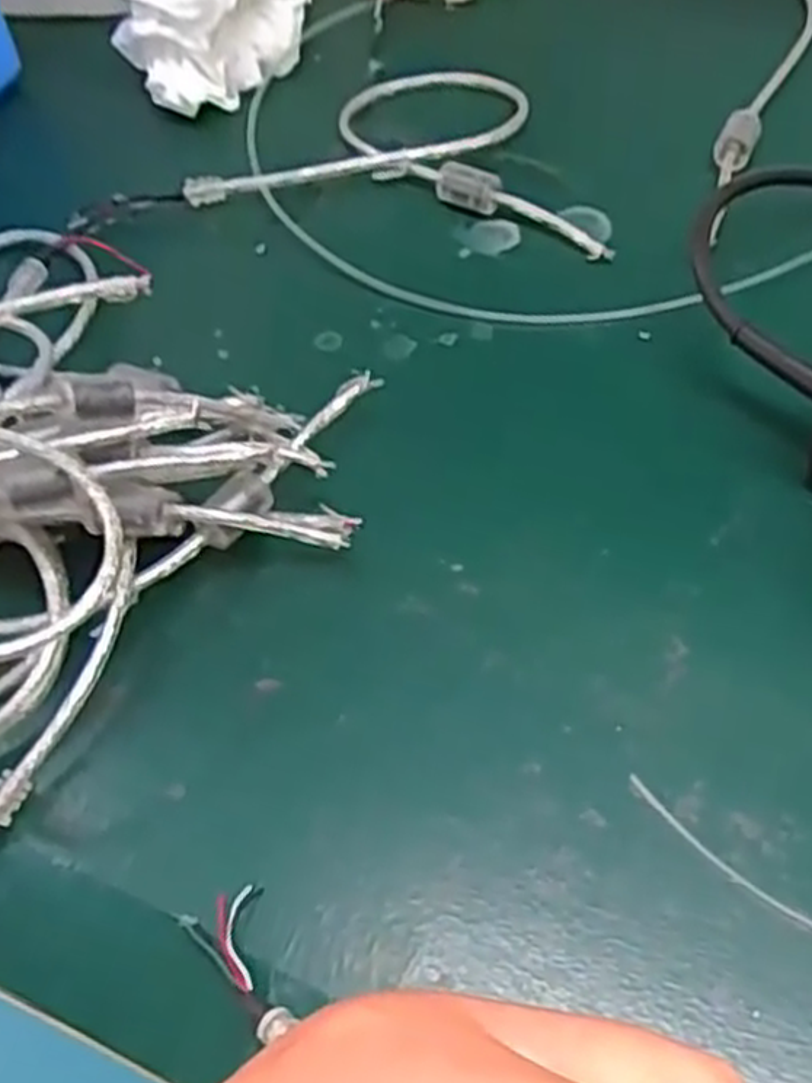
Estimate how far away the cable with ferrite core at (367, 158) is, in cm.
46.4
